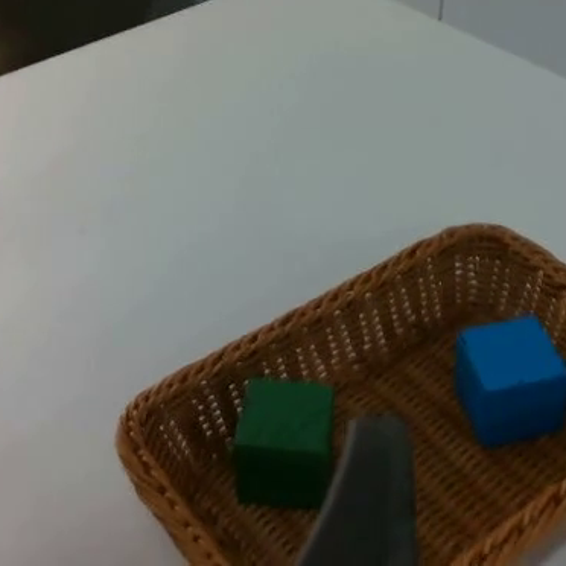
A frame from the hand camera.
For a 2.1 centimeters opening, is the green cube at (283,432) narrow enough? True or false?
false
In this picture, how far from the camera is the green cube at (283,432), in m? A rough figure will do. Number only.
0.49
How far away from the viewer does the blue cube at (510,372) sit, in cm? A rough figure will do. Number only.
52
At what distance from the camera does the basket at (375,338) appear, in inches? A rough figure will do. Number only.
23
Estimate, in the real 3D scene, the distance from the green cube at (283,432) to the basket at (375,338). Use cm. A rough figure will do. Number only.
12
